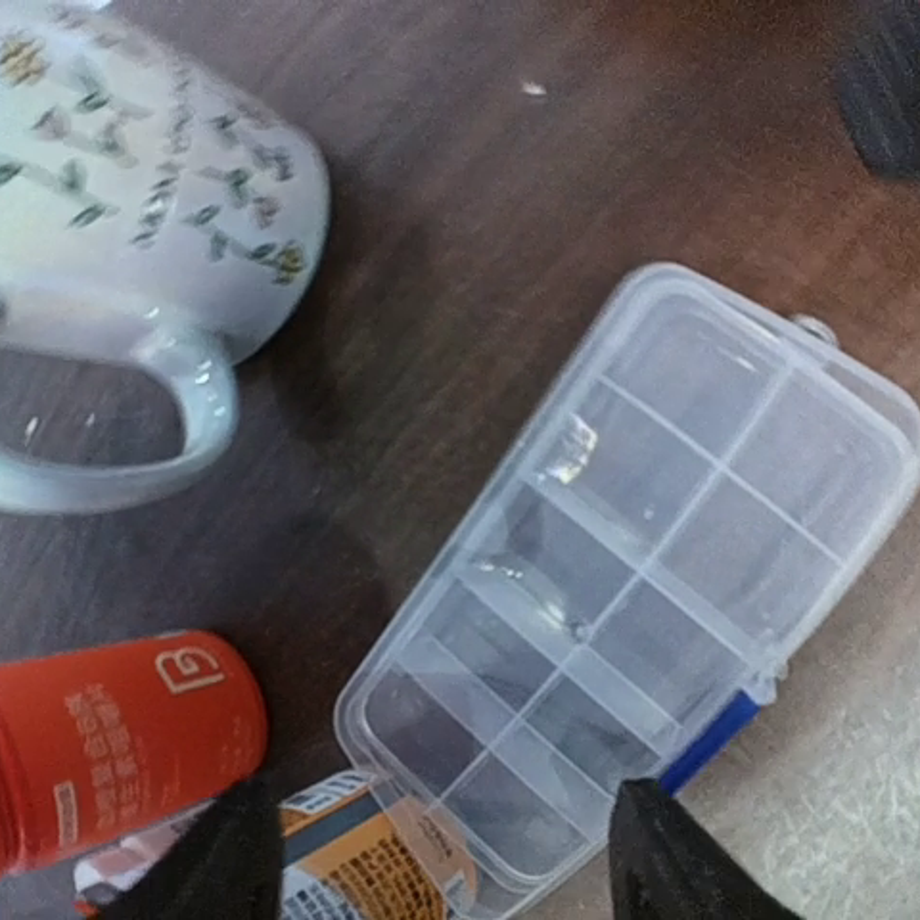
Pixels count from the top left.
Question: To spot the glossy flowered mug near the beginning of an edge-to-edge sweep of the photo, should the sweep begin at the left or right edge?
Answer: left

Question: With scissors working down from the picture's top, which of the glossy flowered mug or the orange bottle at <8, 767> do they reach first?
Answer: the glossy flowered mug

Question: If someone accidentally deleted half the image and the glossy flowered mug vanished, which half went, left or right?
Answer: left

